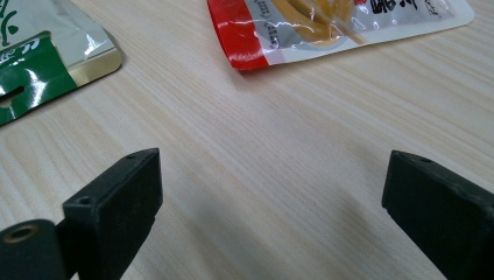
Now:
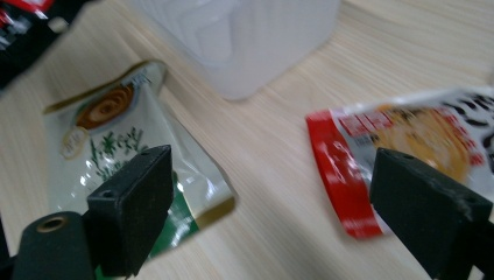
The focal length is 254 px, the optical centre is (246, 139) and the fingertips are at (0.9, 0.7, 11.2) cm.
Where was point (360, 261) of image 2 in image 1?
[249, 98]
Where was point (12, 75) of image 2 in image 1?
out of view
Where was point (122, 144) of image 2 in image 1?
out of view
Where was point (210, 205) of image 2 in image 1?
[89, 59]
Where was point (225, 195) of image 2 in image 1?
[109, 51]
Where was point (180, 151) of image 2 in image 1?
[54, 9]
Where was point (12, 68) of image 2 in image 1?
out of view
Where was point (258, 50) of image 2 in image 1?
out of view
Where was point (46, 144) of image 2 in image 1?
out of view
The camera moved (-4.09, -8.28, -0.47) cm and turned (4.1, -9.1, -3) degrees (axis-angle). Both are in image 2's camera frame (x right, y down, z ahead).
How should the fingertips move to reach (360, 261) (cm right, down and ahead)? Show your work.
Same point in image 1: (249, 98)
Lens distortion: small
Without the rotation = (249, 98) rotated by (-4.1, 9.1, 3) degrees = (291, 117)
Disparity in y = 117 - 261 = -144 px
Pixels from centre = 117 - 139 = -22 px
Depth = (focal length · move down - pixels from centre · move ahead) / disparity = (254 · (-8.28) - (-22) · (-0.47)) / (-144) = (-2103.12 - 10.34) / (-144) = -2113.46 / (-144) = 14.7 cm
Right of the camera = (x - centre x) · depth / focal length = (360 - 246) · 14.7 / 254 = 6.6 cm
Down from the camera = (y - centre y) · depth / focal length = (261 - 139) · 14.7 / 254 = 7.1 cm
From the fingertips = (right, down, depth) - fingertips = (6.6, 7.1, 14.7) - (0.9, 0.7, 11.2) = (5.7, 6.4, 3.5) cm
Between the fingers? no
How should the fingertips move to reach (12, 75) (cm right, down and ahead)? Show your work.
Same point in image 1: out of view, so can't triangulate
Depth by eye ≈ 13.2 cm
Right of the camera ≈ -12.3 cm
Down from the camera ≈ -3.4 cm
From the fingertips = (right, down, depth) - fingertips = (-12.3, -3.4, 13.2) - (0.9, 0.7, 11.2) = (-13.2, -4.1, 2.0) cm
Between the fingers? no
